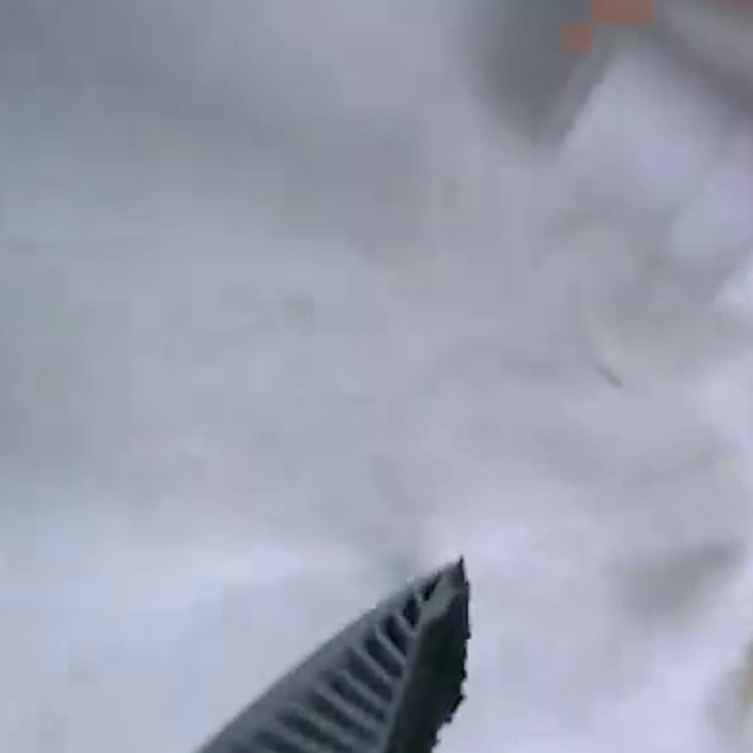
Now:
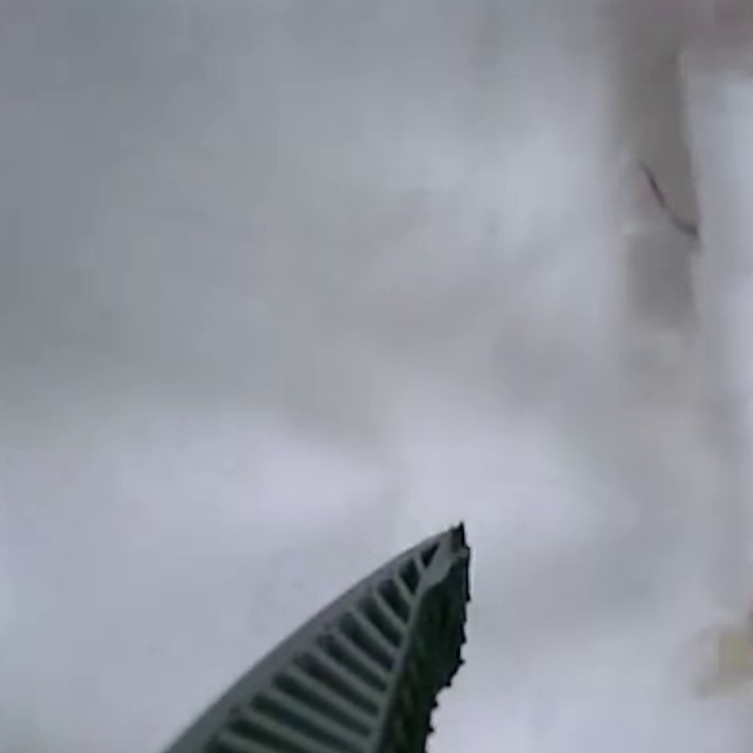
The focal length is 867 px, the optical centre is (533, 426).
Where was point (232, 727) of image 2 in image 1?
on the gripper
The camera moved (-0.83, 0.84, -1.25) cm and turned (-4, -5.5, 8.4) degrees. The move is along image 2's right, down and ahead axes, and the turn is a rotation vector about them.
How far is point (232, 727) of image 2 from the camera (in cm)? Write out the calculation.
In image 1: it moves with the camera, so can't triangulate
Depth ≈ 9.0 cm
